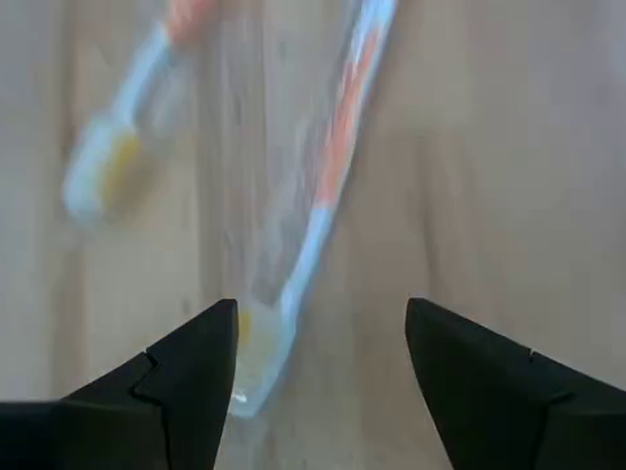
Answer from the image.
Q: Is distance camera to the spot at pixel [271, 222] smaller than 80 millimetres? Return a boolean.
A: false
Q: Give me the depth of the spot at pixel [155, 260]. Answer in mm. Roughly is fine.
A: Somewhere near 134 millimetres.
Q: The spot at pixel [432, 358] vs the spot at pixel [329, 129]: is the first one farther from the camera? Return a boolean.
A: false
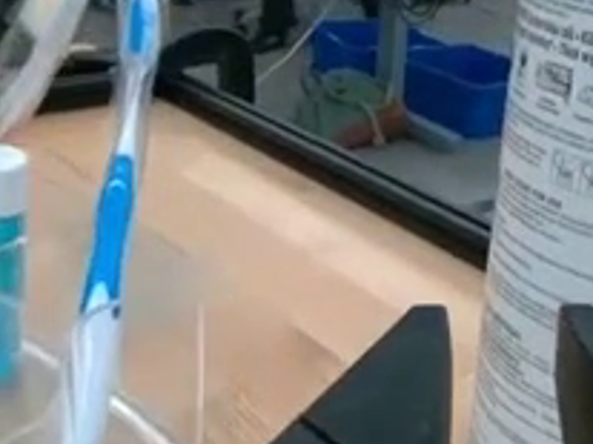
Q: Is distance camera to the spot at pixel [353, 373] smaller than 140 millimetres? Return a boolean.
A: true
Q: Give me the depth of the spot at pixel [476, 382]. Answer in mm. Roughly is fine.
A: Somewhere near 331 millimetres.
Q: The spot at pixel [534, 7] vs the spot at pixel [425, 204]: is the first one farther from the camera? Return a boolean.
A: false
